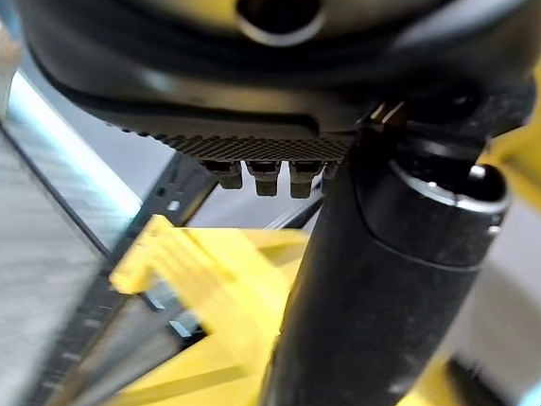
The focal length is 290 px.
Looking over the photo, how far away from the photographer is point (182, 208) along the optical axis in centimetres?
31.9

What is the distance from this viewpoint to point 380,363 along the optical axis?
6.6 centimetres

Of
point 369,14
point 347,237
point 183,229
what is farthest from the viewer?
point 183,229

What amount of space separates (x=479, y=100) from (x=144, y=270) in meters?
0.353

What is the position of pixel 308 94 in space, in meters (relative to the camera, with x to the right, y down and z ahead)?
(0.007, -0.020, 0.053)

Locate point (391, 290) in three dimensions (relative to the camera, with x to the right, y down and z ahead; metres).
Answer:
(0.027, 0.020, 0.061)

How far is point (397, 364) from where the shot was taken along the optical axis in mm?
65

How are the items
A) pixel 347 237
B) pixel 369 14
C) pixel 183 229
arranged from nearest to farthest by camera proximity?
pixel 369 14 → pixel 347 237 → pixel 183 229

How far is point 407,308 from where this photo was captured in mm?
60

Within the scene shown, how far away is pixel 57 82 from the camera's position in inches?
2.21

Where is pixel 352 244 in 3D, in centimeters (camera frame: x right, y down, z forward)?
(1.9, 1.0, 6.5)

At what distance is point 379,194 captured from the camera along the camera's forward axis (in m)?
0.059

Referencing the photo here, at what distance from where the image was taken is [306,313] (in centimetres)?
7.7

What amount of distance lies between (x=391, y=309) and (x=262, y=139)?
0.166 feet

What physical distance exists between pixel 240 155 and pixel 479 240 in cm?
6.4

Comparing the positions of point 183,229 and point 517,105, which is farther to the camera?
point 183,229

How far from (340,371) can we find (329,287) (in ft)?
0.072

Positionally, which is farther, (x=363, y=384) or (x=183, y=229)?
(x=183, y=229)

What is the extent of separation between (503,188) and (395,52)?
0.036 m

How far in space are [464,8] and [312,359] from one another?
0.083 m

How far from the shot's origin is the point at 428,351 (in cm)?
6.4

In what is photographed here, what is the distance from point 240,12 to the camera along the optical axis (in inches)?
1.77
